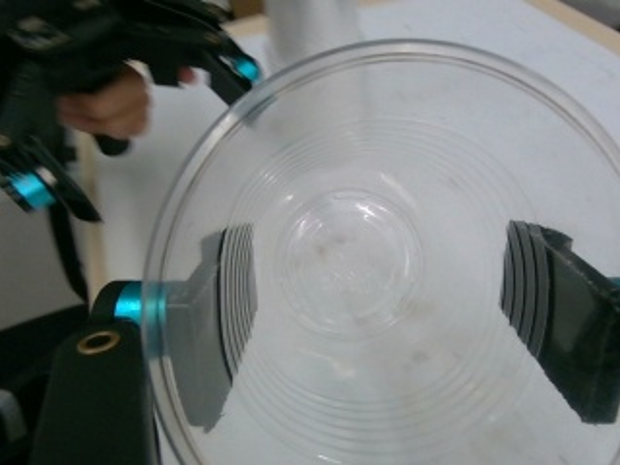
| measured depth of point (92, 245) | 315 mm. |
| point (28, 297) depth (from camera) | 1134 mm. |
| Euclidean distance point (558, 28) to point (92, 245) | 503 mm. |
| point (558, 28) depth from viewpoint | 439 mm. |
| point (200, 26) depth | 234 mm. |
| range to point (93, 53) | 224 mm. |
